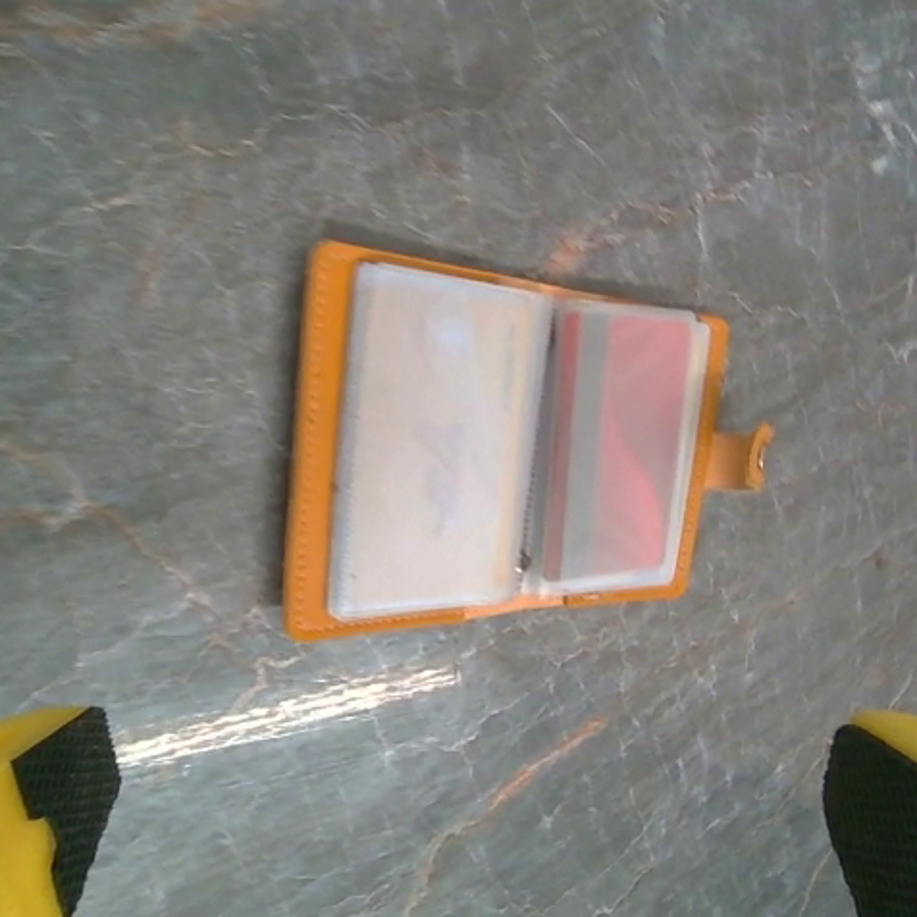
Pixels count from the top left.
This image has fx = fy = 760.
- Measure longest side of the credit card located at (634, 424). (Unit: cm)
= 9.3
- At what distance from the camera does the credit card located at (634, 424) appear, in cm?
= 25.1
